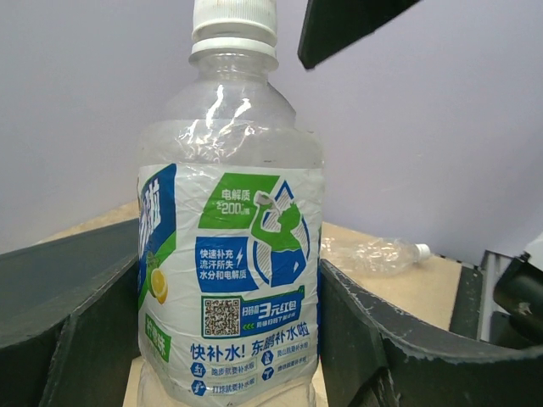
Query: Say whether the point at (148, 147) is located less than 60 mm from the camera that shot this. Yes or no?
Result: No
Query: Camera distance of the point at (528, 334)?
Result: 438 mm
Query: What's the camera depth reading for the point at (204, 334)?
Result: 75 mm
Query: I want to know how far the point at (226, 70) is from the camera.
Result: 120 mm
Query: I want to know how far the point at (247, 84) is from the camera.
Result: 118 mm
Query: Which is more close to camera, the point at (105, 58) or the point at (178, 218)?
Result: The point at (178, 218)
